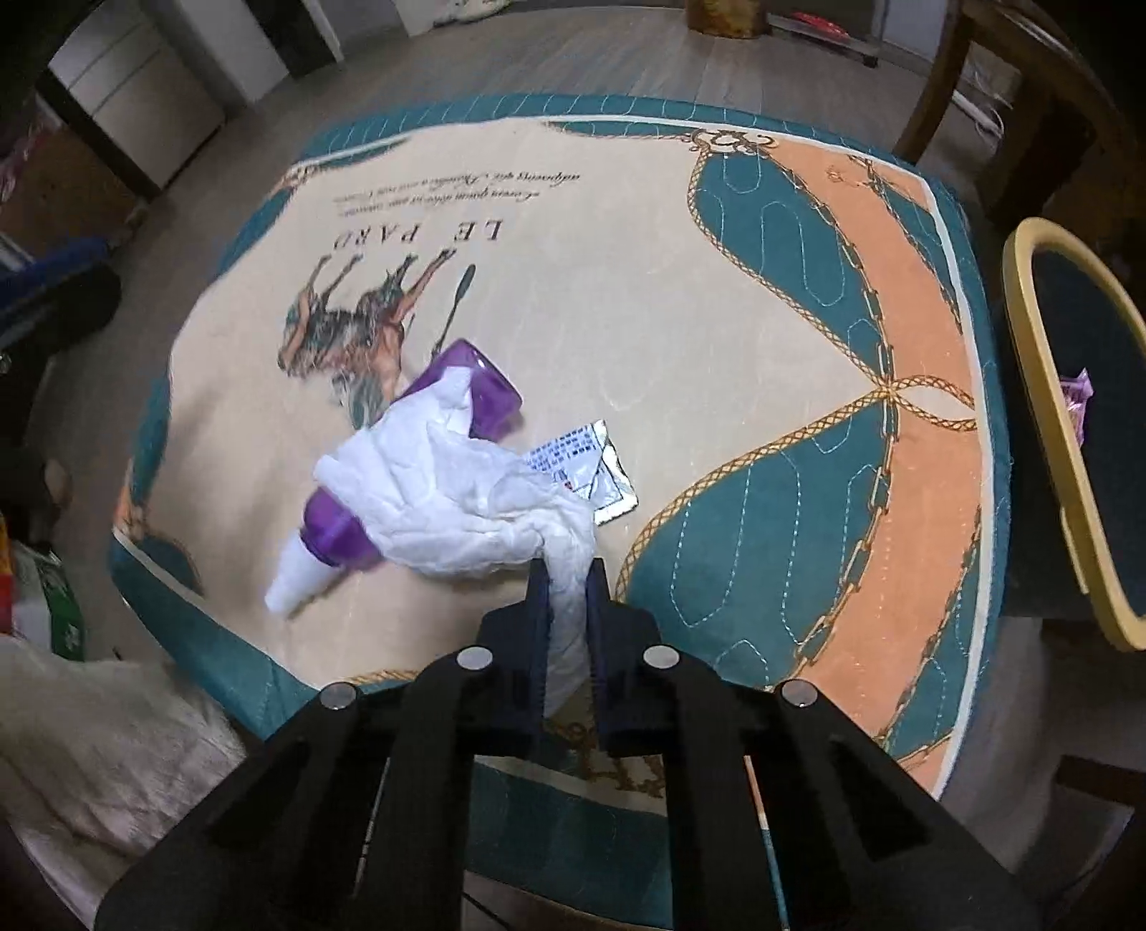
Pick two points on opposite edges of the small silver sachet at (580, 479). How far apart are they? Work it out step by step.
Real size ~ 3.4 cm
Edges: (560, 436), (602, 524)
Apparent size = sqrt((602 - 560)**2 + (524 - 436)**2) = 98 px
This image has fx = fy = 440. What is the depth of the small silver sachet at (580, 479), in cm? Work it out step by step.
Depth = focal length * real size / apparent size = 440 * 3.4 / 98 = 15.3 cm
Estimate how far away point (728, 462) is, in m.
0.14
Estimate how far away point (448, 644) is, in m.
0.14
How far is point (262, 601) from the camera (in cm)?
15.4
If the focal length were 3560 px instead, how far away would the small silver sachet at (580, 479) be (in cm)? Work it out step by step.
Depth = focal length * real size / apparent size = 3560 * 3.4 / 98 = 123.5 cm
